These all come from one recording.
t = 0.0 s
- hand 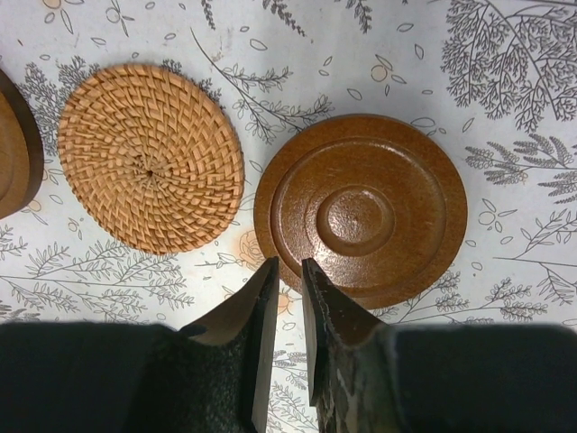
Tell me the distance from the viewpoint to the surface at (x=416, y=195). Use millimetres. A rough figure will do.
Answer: 175 millimeters
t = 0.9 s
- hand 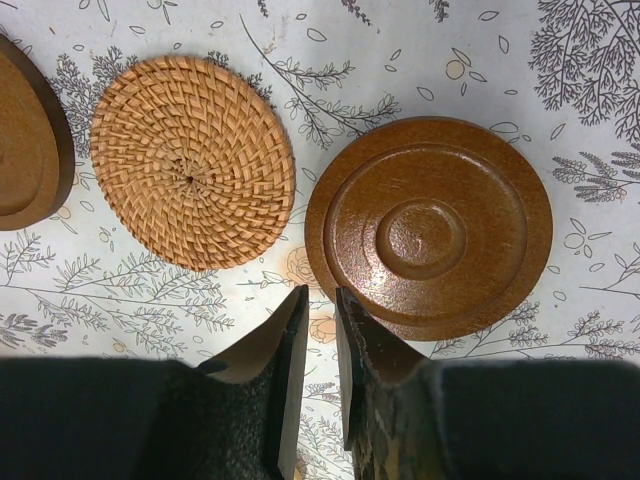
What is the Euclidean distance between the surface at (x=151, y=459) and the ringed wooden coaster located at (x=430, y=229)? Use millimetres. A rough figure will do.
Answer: 164 millimeters
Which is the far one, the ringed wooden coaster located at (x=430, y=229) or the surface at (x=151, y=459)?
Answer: The ringed wooden coaster located at (x=430, y=229)
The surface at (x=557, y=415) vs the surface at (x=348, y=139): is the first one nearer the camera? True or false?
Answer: True
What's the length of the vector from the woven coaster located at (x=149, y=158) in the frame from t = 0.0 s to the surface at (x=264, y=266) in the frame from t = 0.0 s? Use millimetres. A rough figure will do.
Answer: 105 millimeters
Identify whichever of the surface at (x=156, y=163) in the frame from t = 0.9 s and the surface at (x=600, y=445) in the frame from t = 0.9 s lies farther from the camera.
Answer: The surface at (x=156, y=163) in the frame from t = 0.9 s
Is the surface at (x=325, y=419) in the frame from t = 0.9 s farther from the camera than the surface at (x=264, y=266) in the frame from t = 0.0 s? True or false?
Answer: True
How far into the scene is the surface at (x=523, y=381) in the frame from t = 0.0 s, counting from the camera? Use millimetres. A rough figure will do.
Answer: 31 millimeters
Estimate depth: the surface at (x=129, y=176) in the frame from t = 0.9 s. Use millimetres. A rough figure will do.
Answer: 198 millimeters
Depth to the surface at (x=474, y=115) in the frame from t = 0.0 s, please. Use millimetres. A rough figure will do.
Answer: 167 millimeters
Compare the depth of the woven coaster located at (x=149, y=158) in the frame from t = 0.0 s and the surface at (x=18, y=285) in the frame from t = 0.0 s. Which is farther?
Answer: The surface at (x=18, y=285) in the frame from t = 0.0 s
